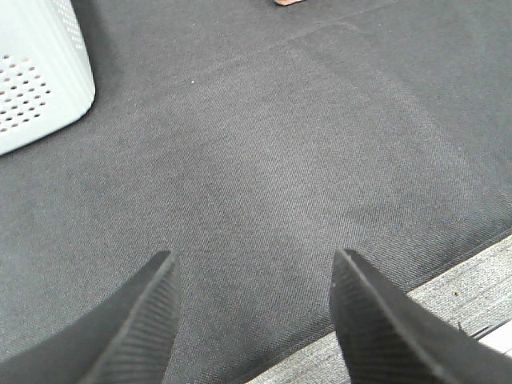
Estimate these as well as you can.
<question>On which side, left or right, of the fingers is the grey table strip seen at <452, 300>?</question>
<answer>Should be right.</answer>
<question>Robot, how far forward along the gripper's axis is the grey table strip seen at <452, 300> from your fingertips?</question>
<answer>Around 0.161 meters to go.</answer>
